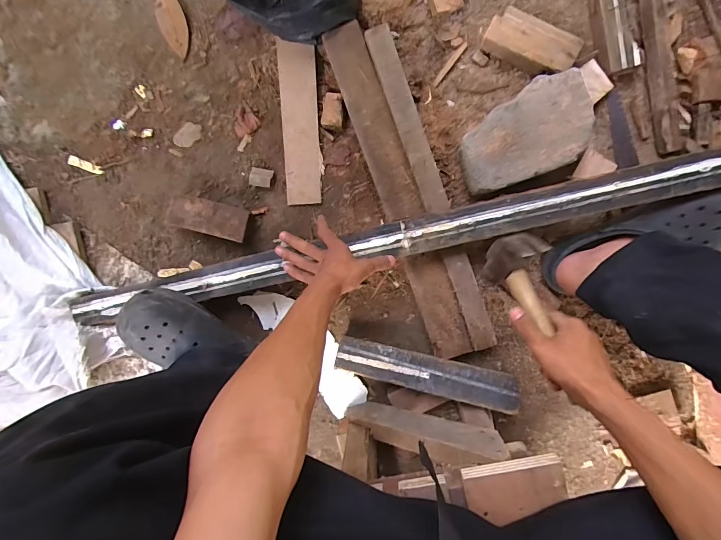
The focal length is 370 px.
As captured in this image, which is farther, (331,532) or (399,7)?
(399,7)

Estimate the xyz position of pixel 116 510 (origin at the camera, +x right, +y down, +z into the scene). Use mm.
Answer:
(-141, 140, 217)

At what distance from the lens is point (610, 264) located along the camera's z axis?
1.741 feet

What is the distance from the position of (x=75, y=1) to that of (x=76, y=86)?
137 mm

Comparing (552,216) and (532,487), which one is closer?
(532,487)

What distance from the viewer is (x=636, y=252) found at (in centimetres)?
50.9

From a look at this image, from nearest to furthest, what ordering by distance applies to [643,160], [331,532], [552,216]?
1. [331,532]
2. [552,216]
3. [643,160]

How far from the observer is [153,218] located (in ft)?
2.14

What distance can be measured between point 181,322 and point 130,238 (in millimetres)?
208

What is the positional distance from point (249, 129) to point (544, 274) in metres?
0.56

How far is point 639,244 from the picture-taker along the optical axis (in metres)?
0.51

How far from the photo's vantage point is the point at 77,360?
619 millimetres

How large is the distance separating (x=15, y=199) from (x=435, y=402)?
784mm

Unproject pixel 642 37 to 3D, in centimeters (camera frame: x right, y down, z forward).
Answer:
(44.3, -36.5, 58.6)

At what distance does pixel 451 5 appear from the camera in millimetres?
603

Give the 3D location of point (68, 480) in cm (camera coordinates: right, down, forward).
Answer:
(-16.5, 11.9, 21.1)

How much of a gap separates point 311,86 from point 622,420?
61.2cm

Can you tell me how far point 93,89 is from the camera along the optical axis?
0.63 metres

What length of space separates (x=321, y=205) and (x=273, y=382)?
0.39 m

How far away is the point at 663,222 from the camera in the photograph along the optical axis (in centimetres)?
54.9

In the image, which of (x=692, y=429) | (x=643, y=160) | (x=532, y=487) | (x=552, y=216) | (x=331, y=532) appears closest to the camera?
(x=331, y=532)

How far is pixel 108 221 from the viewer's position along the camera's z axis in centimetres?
65.0

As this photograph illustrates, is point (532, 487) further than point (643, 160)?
No
